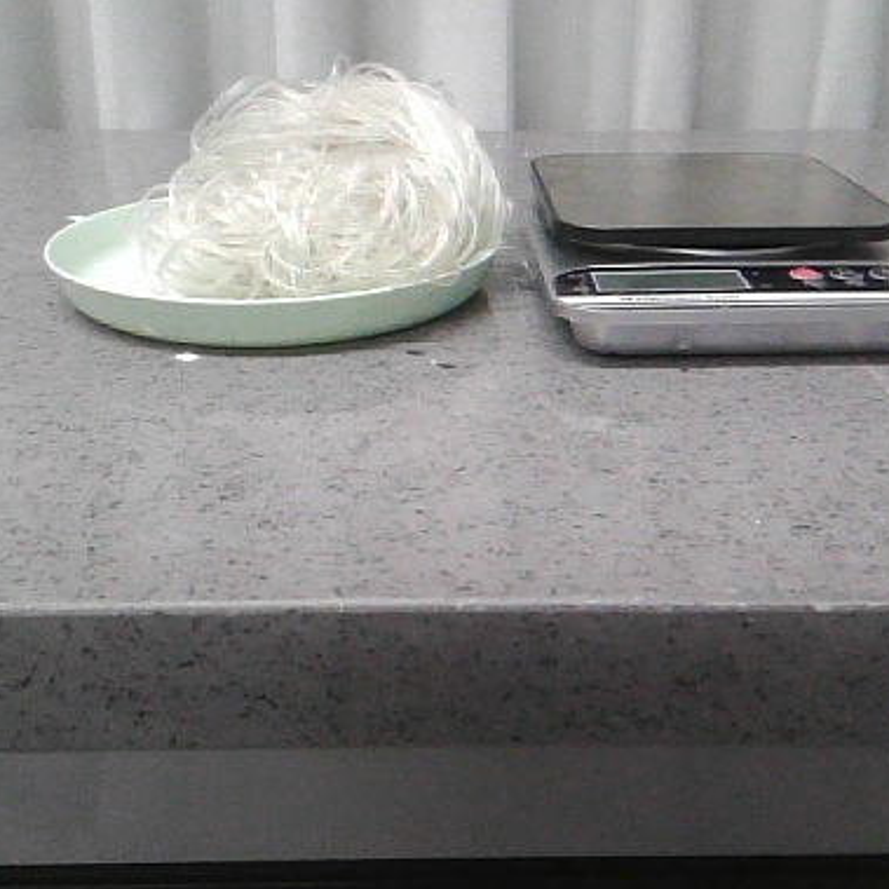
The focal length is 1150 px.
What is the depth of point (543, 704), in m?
0.269
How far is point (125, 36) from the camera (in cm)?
82.3
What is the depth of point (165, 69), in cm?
84.5
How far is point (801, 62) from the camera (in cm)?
88.2
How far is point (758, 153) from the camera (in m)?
0.923
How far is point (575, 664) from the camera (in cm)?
26.5
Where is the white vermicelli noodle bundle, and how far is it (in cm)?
(350, 177), 41.3 cm
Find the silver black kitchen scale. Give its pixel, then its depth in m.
(639, 254), 0.444 m
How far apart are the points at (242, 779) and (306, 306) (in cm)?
16.7
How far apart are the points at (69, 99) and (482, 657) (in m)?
0.805
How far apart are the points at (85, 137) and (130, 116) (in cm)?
11.1
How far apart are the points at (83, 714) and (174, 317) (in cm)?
16.7
